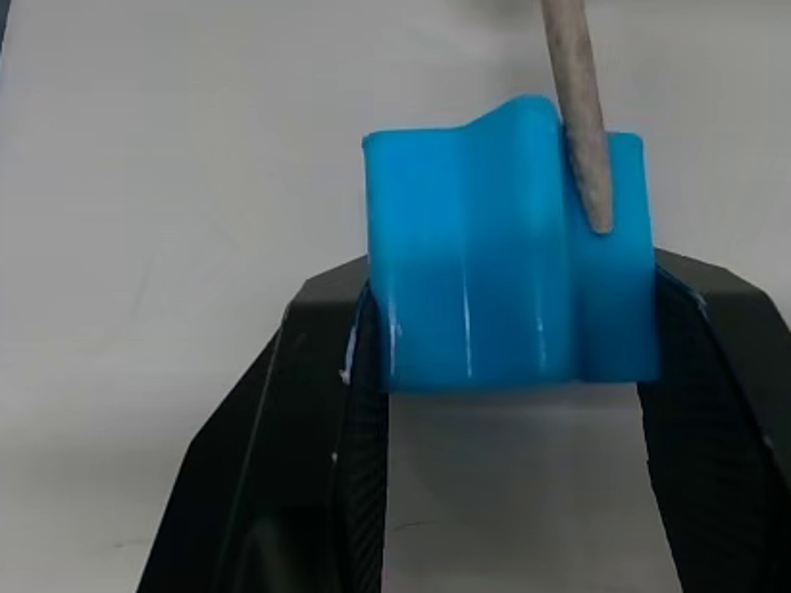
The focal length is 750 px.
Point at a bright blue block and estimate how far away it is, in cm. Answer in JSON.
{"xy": [497, 287], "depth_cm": 7.9}
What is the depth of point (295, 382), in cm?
6.8
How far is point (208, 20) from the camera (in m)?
0.108
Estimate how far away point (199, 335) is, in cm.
9.8
